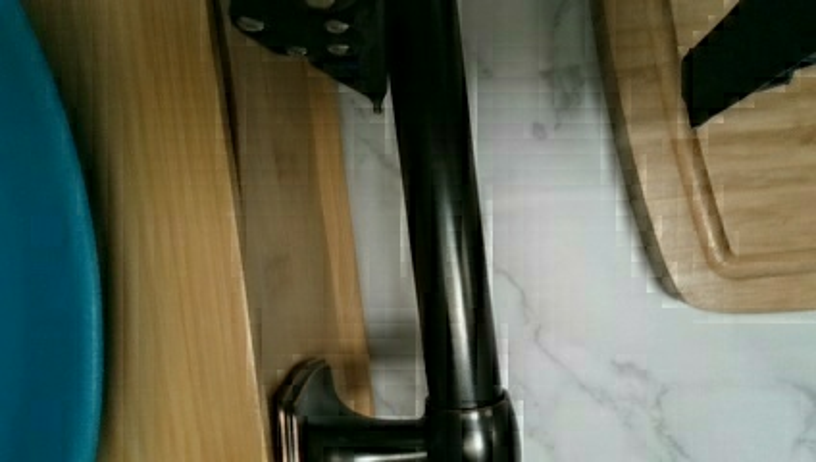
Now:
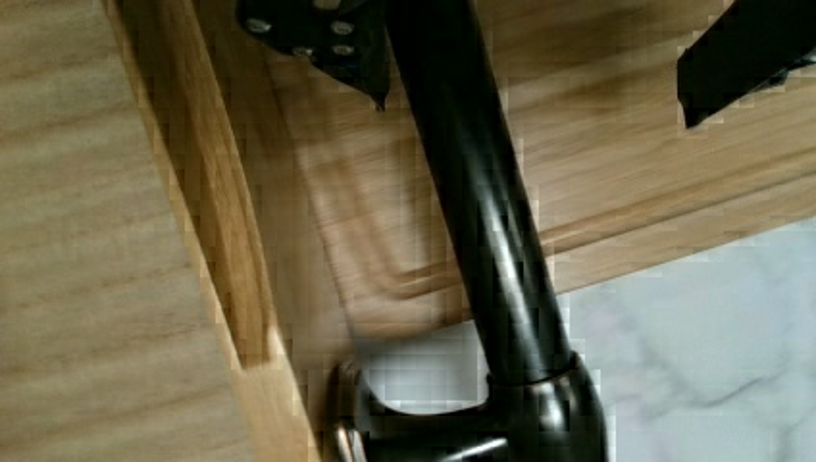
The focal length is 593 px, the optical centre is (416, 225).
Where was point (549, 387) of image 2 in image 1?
moved
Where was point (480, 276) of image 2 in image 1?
moved
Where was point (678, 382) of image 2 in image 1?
out of view
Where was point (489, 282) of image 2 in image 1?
moved
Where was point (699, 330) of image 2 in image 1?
out of view
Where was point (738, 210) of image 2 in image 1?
out of view
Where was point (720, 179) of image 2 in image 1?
out of view
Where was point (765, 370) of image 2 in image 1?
out of view
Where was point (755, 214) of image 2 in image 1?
out of view
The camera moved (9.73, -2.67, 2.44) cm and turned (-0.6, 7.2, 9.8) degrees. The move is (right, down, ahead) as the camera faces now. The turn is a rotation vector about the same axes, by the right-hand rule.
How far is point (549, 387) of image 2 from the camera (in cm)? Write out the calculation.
In image 1: it moved, so can't triangulate
Depth ≈ 15.3 cm
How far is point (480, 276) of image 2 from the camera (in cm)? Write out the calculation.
In image 1: it moved, so can't triangulate
Depth ≈ 15.8 cm
